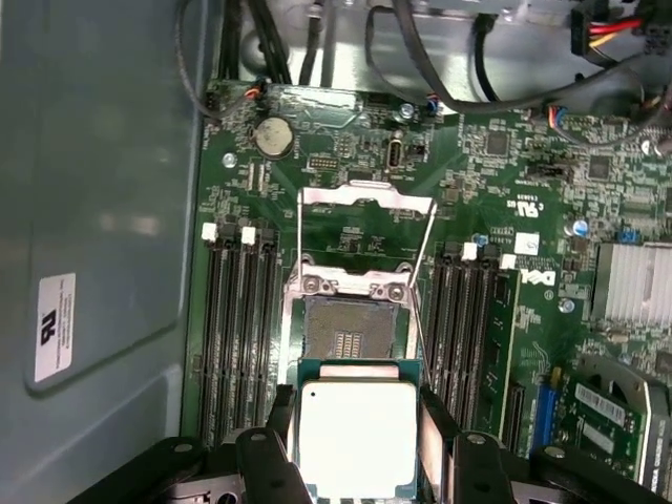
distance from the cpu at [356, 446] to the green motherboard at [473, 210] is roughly 145 mm
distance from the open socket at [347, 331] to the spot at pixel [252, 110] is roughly 133 mm
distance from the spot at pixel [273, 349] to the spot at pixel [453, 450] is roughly 148 mm
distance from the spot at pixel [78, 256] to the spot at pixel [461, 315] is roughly 185 mm
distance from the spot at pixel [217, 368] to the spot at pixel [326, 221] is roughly 103 mm
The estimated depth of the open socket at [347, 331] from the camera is 232 mm.
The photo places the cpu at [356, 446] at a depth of 146 mm.
